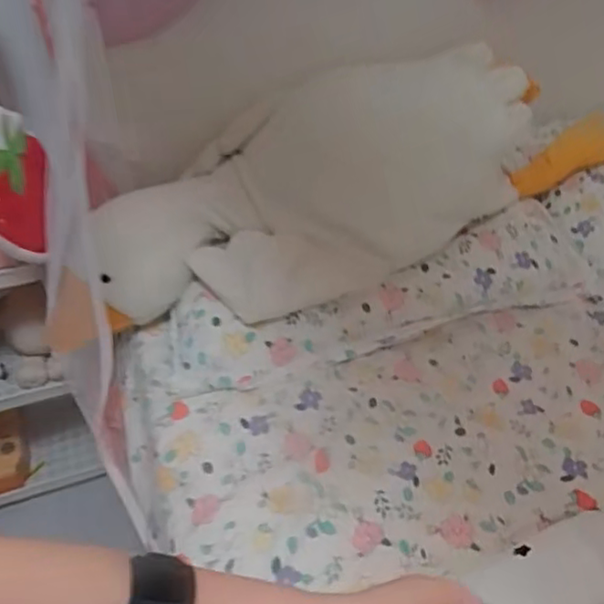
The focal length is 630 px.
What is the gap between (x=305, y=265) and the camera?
94.5 centimetres

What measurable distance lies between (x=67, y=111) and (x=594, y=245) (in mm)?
912

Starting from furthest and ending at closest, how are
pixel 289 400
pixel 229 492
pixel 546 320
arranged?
pixel 546 320 > pixel 289 400 > pixel 229 492

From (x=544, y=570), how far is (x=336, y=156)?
64.2cm

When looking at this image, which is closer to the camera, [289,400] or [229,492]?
[229,492]

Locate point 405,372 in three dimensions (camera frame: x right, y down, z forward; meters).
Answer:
(0.154, 0.103, 0.922)

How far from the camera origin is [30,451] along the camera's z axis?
4.500 ft

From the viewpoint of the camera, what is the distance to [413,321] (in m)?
0.97

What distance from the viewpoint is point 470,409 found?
875 mm

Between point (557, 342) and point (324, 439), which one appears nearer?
point (324, 439)

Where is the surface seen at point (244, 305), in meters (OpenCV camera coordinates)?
(-0.081, 0.004, 0.914)

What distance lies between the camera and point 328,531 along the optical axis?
0.75 metres

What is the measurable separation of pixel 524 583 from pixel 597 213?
26.98 inches

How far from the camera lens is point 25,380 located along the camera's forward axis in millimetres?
1188

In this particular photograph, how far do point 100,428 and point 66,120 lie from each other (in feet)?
1.69

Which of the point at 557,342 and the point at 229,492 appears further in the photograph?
the point at 557,342

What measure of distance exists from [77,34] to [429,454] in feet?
2.50

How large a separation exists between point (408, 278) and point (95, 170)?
23.97 inches

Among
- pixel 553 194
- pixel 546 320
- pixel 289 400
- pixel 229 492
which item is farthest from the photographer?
pixel 553 194

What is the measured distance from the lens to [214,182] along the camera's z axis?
3.268 feet

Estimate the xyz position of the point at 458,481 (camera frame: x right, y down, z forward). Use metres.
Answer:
(0.200, 0.227, 0.800)

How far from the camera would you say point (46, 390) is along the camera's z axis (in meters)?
1.15

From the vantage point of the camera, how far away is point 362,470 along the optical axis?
81.0 centimetres
